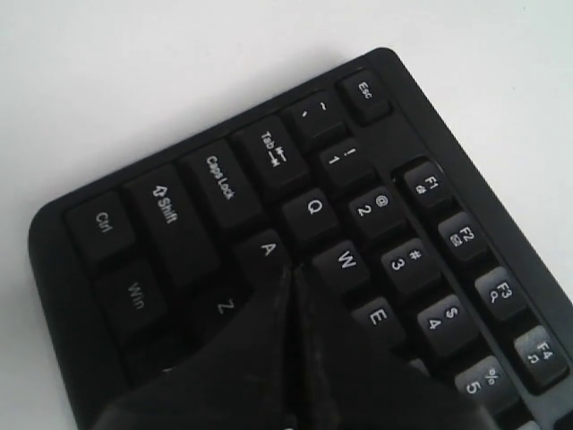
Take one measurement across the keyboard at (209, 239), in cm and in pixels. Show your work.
Physical size ~ 15.4 cm
Edge pixels: (29, 239), (525, 239)
Apparent size = 525 - 29 = 496 px
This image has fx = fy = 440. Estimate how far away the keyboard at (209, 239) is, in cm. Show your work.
Depth = focal length * physical size / apparent size = 440 * 15.4 / 496 = 13.7 cm
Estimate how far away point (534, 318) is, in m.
0.13
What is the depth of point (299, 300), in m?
0.10
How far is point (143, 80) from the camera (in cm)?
17.0
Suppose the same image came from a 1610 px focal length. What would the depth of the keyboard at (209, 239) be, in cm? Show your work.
Depth = focal length * physical size / apparent size = 1610 * 15.4 / 496 = 50.0 cm
